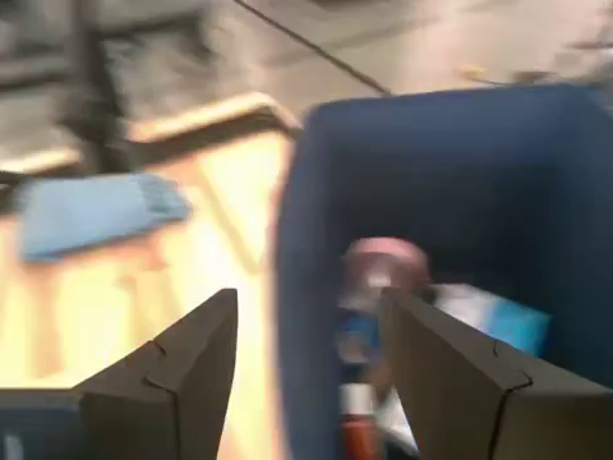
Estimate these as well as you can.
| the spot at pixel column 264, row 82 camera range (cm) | 294.7 |
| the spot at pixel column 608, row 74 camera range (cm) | 280.0 |
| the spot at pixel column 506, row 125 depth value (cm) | 45.7 |
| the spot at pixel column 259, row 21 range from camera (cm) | 384.4 |
